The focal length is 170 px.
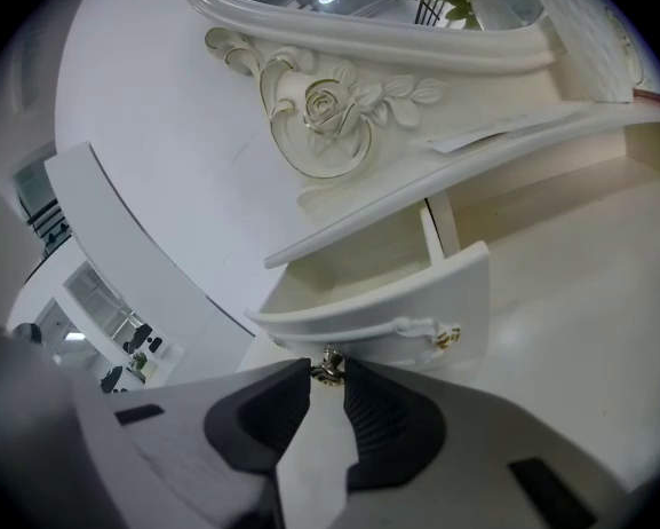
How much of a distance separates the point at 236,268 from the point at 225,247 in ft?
0.236

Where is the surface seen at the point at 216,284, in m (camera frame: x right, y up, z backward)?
(-0.420, -0.070, -0.570)

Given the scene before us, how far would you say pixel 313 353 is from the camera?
0.365ft

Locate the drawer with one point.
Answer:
(381,304)

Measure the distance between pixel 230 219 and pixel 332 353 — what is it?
378mm

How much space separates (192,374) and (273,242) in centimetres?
66.0

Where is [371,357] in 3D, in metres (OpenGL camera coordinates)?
(0.027, -0.061, -0.103)

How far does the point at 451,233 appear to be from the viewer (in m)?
0.124

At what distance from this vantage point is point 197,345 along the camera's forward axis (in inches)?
22.21

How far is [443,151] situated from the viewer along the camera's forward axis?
0.265 ft

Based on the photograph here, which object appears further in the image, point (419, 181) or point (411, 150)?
point (411, 150)

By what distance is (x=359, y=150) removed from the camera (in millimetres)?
187

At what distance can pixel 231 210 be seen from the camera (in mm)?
341

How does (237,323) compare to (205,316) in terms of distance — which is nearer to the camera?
(205,316)

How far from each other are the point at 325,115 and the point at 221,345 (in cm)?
86.0

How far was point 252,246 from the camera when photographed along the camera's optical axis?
39.2 centimetres

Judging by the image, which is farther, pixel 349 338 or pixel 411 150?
pixel 411 150

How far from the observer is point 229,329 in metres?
0.704
